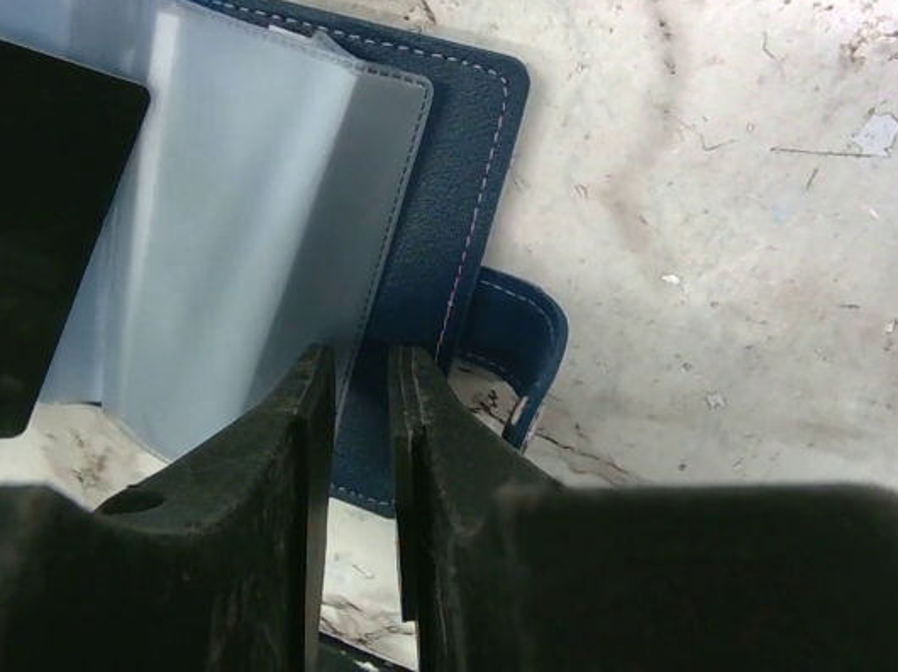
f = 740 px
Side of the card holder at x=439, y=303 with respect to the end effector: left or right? Right.
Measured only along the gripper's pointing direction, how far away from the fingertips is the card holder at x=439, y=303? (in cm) About 0.7 cm.
